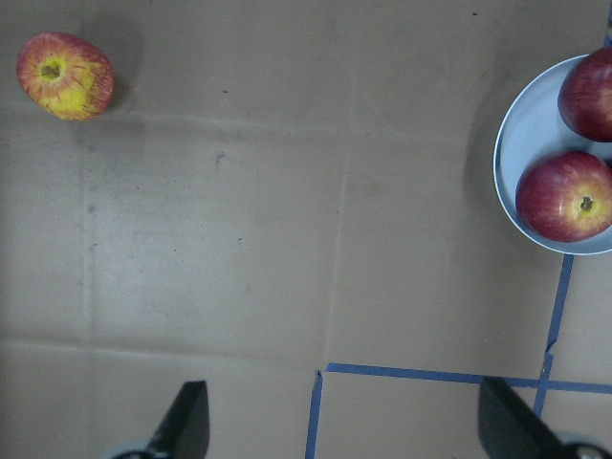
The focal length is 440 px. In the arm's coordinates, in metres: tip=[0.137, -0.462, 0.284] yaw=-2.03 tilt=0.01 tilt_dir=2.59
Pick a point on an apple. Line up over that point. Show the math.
Apple: at (67, 76)
Going straight down, the gripper lands at: (322, 256)
Offset right in the image ≈ -0.204 m
Offset up in the image ≈ 0.164 m
Image right, in the arm's axes = (cos(yaw), sin(yaw)) = (cos(-2.03), sin(-2.03)) = (-0.443, -0.896)
Image up, in the arm's axes = (-sin(yaw), cos(yaw)) = (0.896, -0.443)
Move = offset right * image right + offset up * image up = -0.204 * (-0.443, -0.896) + 0.164 * (0.896, -0.443) = (0.237, 0.110) m
New position = tip + move = (0.137, -0.462) + (0.237, 0.110) = (0.374, -0.352) m
Length of the move = sqrt(0.237^2 + 0.110^2) = 0.261 m
Lined up before the move (within 0.02 m)? 0.261 >= 0.02, so no
